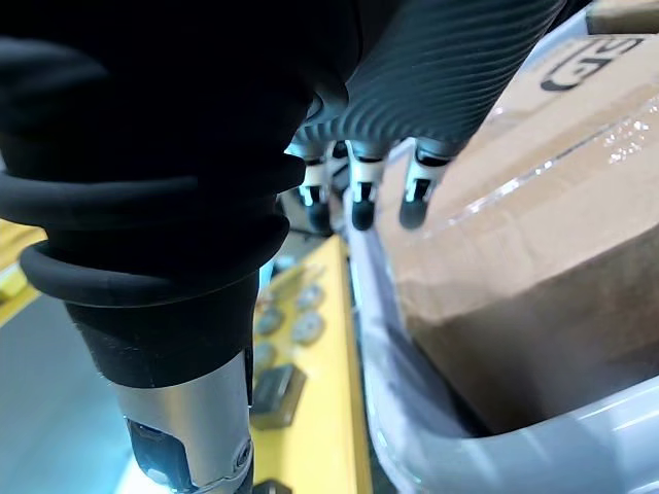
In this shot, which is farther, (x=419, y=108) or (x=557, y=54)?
(x=557, y=54)

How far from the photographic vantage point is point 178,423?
0.235 feet

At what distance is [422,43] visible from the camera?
0.222ft

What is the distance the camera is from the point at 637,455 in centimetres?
8.1

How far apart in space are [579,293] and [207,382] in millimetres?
127

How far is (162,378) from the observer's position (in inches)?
2.55

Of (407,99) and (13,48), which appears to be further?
(407,99)

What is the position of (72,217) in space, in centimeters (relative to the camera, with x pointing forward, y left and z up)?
(4.6, 3.7, 0.7)

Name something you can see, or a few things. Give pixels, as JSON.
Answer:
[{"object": "brown cardboard box", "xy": [535, 258]}]

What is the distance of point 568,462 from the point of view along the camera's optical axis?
0.285ft

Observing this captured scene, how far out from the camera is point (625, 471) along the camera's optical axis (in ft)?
0.267

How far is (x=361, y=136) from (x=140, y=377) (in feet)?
0.302

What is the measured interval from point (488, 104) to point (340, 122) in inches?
1.76

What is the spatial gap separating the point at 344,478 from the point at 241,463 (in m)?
0.481

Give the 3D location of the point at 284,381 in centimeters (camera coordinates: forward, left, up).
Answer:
(62.9, 7.7, -24.2)

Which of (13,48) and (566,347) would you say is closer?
(13,48)

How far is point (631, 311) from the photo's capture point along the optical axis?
0.364ft

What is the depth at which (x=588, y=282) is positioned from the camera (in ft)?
0.364
